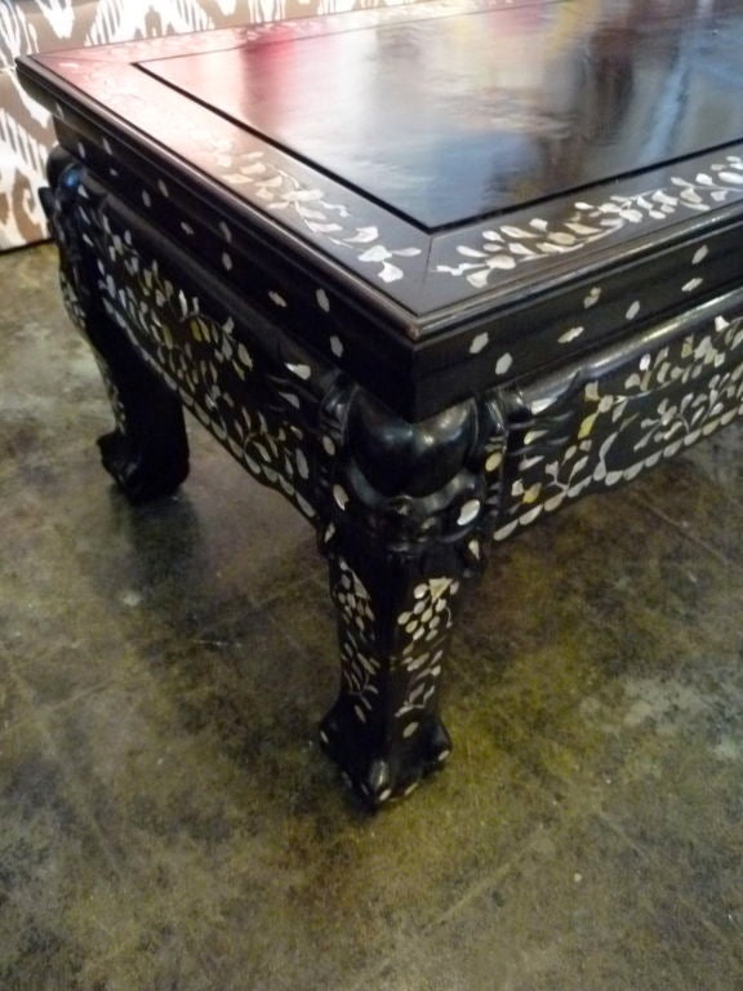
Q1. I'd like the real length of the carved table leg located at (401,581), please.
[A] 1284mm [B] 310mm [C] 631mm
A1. [B]

